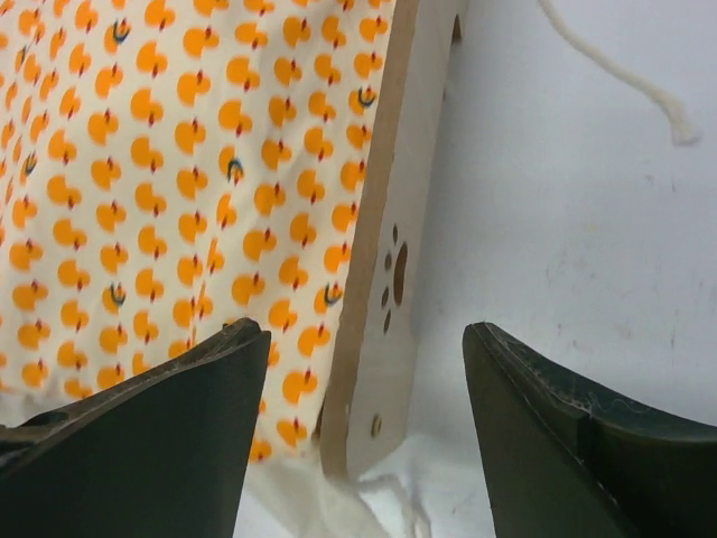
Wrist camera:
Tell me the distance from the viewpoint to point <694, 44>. 344mm.
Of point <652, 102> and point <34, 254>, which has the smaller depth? Point <34, 254>.
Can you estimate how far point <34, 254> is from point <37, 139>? 58mm.
